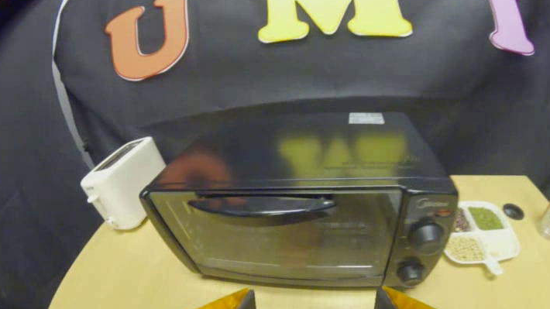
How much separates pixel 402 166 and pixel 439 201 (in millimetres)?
55

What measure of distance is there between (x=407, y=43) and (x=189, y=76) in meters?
0.57

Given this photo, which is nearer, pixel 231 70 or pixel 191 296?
pixel 191 296

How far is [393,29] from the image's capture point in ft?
1.62

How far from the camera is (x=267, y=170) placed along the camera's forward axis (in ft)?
0.83

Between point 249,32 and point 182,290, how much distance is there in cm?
65.6

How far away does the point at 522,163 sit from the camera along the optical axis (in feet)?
1.68

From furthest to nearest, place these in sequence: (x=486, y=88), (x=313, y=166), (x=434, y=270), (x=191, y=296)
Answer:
(x=486, y=88), (x=191, y=296), (x=434, y=270), (x=313, y=166)

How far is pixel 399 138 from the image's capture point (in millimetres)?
282

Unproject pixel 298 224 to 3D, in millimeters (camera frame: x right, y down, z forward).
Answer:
(22, 77, 233)

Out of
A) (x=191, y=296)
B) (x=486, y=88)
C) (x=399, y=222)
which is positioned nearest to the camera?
(x=399, y=222)

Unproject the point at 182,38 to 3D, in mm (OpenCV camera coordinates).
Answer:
(-270, -380, 585)

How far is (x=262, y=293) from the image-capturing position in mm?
310

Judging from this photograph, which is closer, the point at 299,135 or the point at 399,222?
the point at 399,222

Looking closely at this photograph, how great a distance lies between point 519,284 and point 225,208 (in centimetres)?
44.4

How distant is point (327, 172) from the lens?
0.745 ft

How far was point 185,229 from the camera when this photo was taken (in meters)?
0.28

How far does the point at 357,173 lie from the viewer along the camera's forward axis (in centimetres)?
21.8

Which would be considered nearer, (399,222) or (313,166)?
(399,222)

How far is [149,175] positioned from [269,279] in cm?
44.3

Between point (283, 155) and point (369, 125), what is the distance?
0.15 m

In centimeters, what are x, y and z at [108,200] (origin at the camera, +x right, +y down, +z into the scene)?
(-39.2, 9.6, 46.9)

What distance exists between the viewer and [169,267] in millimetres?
389
